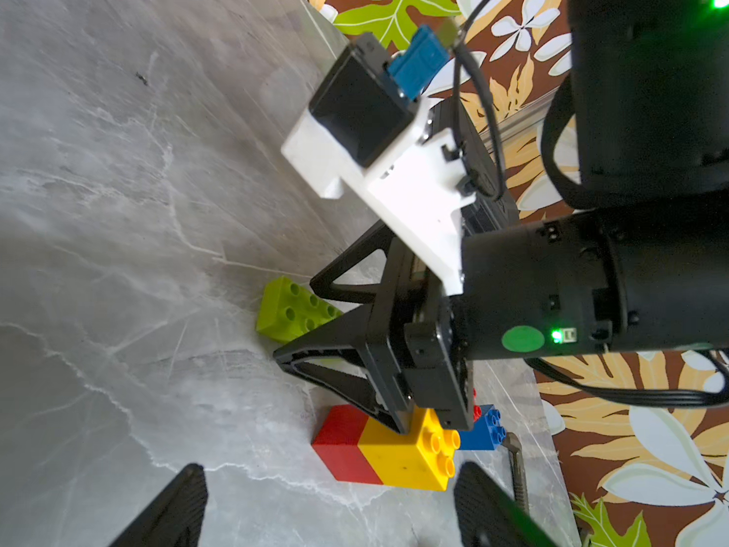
Relative to the end effector, the yellow brick falls on the right.
Projected onto the approach axis, the distance from the fingertips to the yellow brick comes to 5.3 centimeters.
